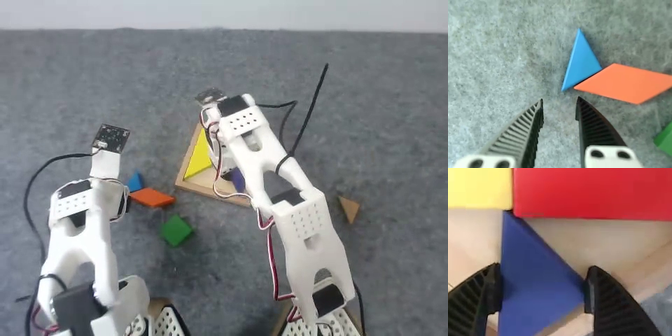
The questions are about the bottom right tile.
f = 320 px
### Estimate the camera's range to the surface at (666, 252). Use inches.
About 4.9 in.

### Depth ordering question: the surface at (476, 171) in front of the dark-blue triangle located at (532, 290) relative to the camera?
Yes.

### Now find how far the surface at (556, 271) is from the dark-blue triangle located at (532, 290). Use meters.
About 0.012 m.

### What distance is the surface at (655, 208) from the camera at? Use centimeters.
About 10.8 cm.

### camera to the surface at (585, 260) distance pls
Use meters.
About 0.130 m.

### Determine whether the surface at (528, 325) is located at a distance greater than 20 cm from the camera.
No.

